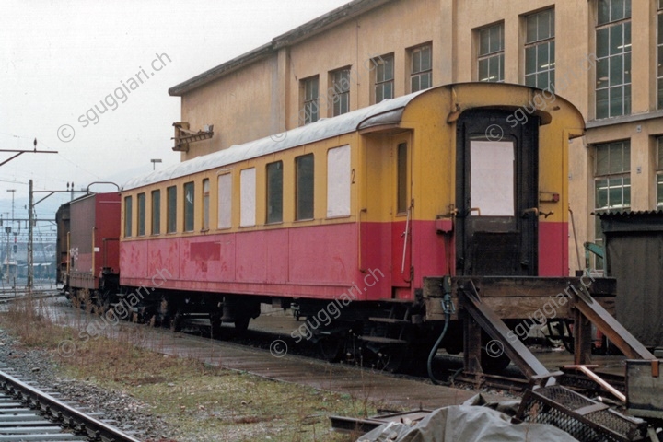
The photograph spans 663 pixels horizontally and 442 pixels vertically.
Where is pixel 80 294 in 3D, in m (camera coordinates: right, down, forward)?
(-6.14, 1.79, 24.06)

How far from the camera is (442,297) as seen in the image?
1186 cm

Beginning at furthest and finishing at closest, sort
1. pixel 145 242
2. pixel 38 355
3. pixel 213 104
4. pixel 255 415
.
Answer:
pixel 213 104 → pixel 145 242 → pixel 38 355 → pixel 255 415

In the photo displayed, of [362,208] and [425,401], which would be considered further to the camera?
[362,208]

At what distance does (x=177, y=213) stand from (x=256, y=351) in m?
4.17

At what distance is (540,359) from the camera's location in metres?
15.3

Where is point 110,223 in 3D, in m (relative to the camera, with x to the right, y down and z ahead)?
(-5.93, 0.06, 26.44)

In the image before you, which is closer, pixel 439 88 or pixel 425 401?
pixel 425 401

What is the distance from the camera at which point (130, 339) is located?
17.7 metres

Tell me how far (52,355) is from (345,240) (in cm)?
642

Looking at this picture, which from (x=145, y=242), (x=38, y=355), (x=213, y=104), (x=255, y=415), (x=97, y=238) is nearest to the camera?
(x=255, y=415)

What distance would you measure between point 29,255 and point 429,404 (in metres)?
40.0

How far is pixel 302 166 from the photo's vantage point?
47.6ft

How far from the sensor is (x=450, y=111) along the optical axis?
12.5 metres

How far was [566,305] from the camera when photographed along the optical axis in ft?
40.5

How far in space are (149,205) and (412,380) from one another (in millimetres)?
10774

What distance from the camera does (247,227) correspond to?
16297mm

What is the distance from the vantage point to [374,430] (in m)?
7.60

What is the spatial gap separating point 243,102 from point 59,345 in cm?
1756

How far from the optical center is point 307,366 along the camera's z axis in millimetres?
14164

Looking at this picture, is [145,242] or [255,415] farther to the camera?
[145,242]

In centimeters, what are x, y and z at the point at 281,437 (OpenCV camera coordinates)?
(-44, 192, 870)

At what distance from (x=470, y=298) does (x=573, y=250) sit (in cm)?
910
